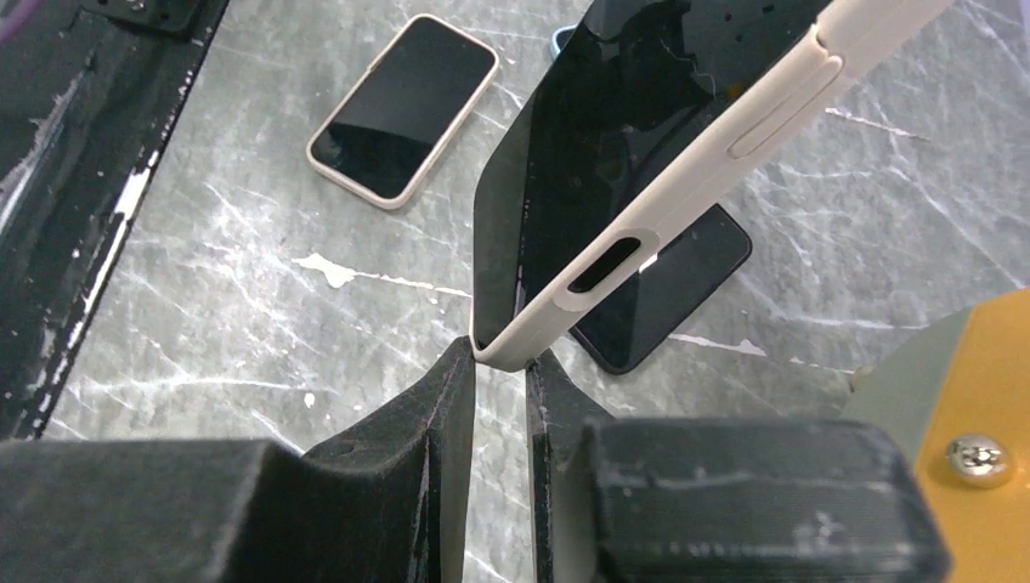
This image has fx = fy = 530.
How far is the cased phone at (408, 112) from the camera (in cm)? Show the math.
Real span ≈ 7.6 cm
Edges: (360, 79), (448, 140)
Span in pixels = √((448 − 360)² + (140 − 79)²) = 107 px
Distance = focal length × real span / span in pixels = 530 × 7.6 / 107 = 37.6 cm
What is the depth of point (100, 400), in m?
0.298
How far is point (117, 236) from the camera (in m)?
0.324
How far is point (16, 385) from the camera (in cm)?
29.1
